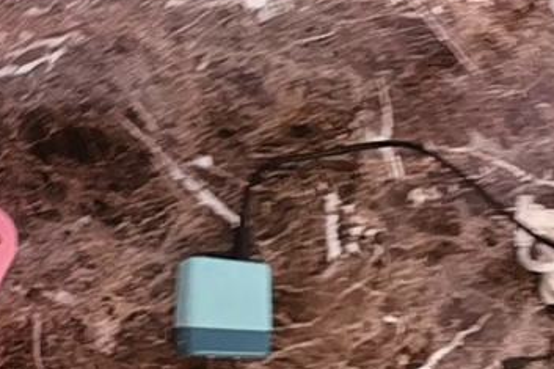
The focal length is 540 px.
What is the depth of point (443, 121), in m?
0.38
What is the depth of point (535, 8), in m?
0.52
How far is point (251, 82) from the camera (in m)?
0.30
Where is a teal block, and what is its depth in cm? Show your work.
Position in the image: (225, 294)
Opposite edges: (224, 259), (224, 357)
Span in pixels = 357 − 259 = 98 px
Actual span ≈ 4.4 cm
Distance from the camera = focal length × actual span / span in pixels = 540 × 4.4 / 98 = 24.2 cm
